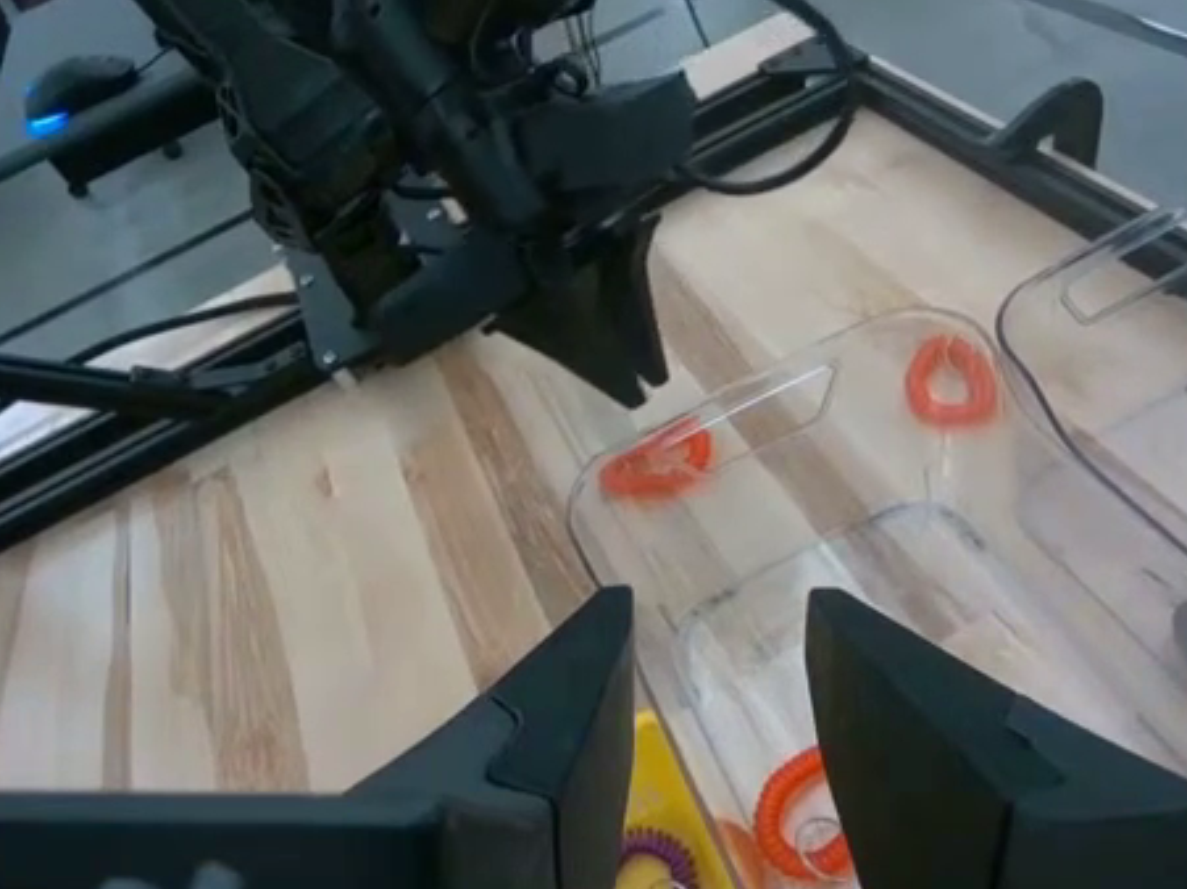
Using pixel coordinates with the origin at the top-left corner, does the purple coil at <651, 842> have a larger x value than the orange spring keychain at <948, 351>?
no
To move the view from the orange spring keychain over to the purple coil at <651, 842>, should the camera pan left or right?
left
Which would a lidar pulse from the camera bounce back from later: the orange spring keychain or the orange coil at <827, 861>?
the orange spring keychain
